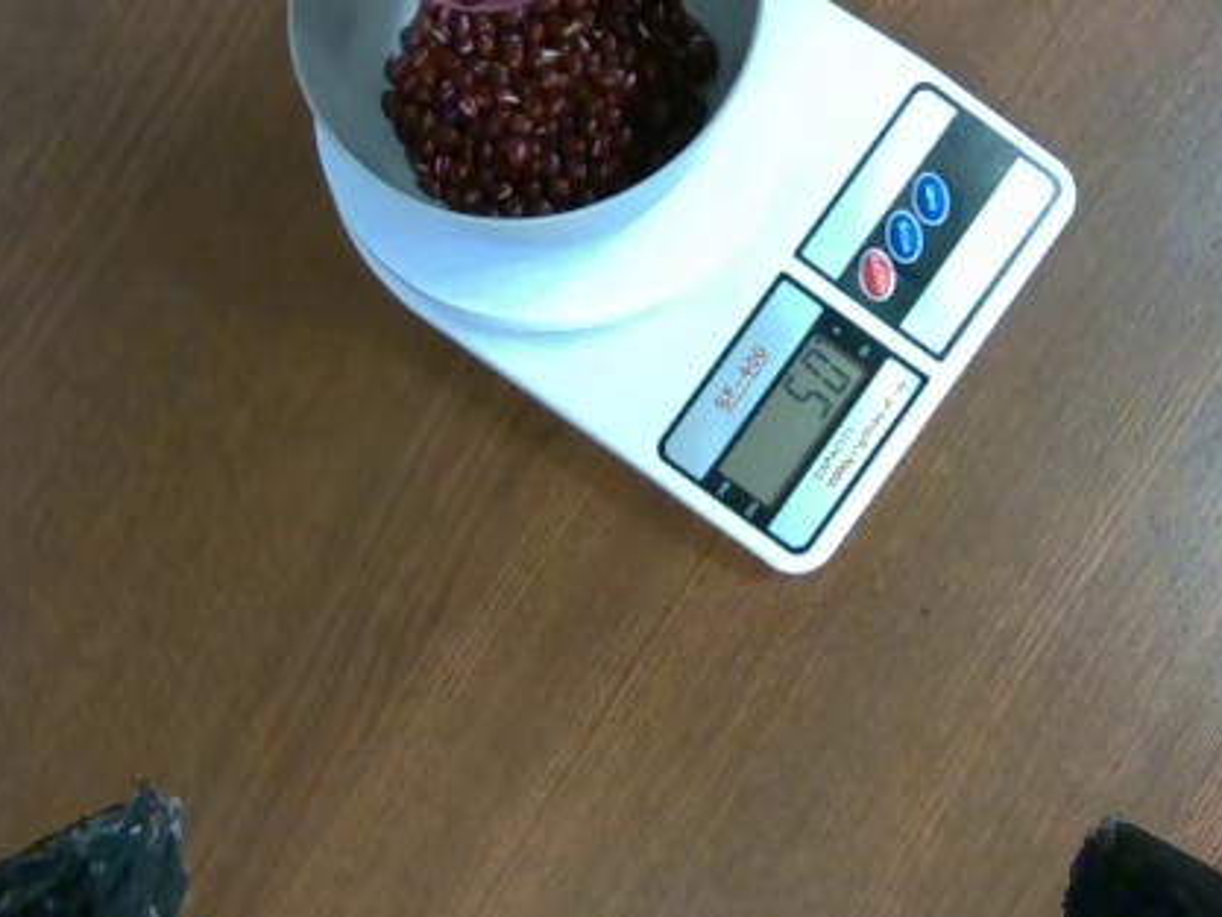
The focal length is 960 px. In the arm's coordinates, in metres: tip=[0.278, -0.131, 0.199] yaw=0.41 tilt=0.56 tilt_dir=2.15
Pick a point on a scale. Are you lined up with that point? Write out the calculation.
Scale: pixel (745, 335)
Going straight down, the gripper lands at: (706, 699)
Offset right in the image ≈ 0.012 m
Offset up in the image ≈ 0.110 m
Image right, in the arm's axes = (cos(yaw), sin(yaw)) = (cos(0.41), sin(0.41)) = (0.917, 0.399)
Image up, in the arm's axes = (-sin(yaw), cos(yaw)) = (-0.399, 0.917)
Move = offset right · image right + offset up · image up = 0.012 · (0.917, 0.399) + 0.110 · (-0.399, 0.917) = (-0.033, 0.106) m
Target = tip + move = (0.278, -0.131) + (-0.033, 0.106) = (0.245, -0.025) m
Distance to move = √((-0.033)² + 0.106²) = 0.111 m
Lined up (within 0.02 m)? 0.111 ≥ 0.02, so no
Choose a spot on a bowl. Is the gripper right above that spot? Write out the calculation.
Bowl: pixel (350, 118)
Going straight down, the gripper lands at: (706, 699)
Offset right in the image ≈ -0.093 m
Offset up in the image ≈ 0.157 m
Image right, in the arm's axes = (cos(yaw), sin(yaw)) = (cos(0.41), sin(0.41)) = (0.917, 0.399)
Image up, in the arm's axes = (-sin(yaw), cos(yaw)) = (-0.399, 0.917)
Move = offset right · image right + offset up · image up = -0.093 · (0.917, 0.399) + 0.157 · (-0.399, 0.917) = (-0.148, 0.107) m
Target = tip + move = (0.278, -0.131) + (-0.148, 0.107) = (0.130, -0.024) m
Distance to move = √((-0.148)² + 0.107²) = 0.183 m
Lined up (within 0.02 m)? 0.183 ≥ 0.02, so no
